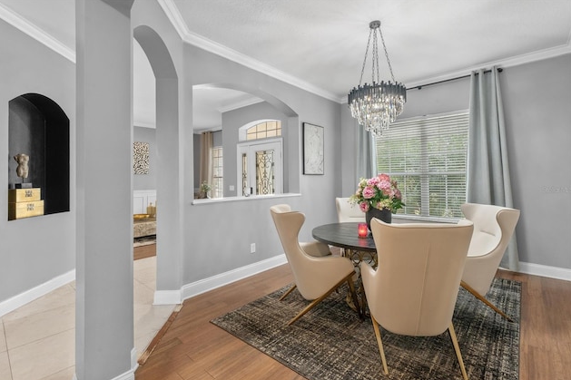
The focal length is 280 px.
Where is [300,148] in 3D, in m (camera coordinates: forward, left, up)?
(4.41, -0.24, 0.65)

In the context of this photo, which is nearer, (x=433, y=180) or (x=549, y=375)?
(x=549, y=375)

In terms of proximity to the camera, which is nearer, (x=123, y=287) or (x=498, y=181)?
(x=123, y=287)

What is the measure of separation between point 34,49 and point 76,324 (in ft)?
9.39

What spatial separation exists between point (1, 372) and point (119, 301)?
3.29ft

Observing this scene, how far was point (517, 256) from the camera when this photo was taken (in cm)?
353

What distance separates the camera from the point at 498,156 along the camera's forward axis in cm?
355

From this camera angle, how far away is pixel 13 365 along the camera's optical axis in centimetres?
184

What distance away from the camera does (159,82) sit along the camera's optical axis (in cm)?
271

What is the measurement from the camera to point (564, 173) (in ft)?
10.8

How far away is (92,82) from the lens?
4.85 ft

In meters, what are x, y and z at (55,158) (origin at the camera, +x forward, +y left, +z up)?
(3.35, 2.74, 0.38)

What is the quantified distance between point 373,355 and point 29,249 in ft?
11.1

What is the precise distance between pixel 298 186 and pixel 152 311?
2563 mm

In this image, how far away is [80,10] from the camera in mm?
1459

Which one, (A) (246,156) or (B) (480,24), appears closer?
(B) (480,24)

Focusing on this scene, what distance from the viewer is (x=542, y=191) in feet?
11.2

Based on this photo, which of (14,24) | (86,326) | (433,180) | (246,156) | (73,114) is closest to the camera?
(86,326)

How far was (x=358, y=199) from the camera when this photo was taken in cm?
262

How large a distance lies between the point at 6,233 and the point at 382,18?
159 inches

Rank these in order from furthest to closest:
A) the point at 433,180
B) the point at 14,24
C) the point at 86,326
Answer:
the point at 433,180 → the point at 14,24 → the point at 86,326

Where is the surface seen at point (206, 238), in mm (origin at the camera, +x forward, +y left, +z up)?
(3089, 868, -529)

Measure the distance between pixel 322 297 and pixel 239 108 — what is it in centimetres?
442
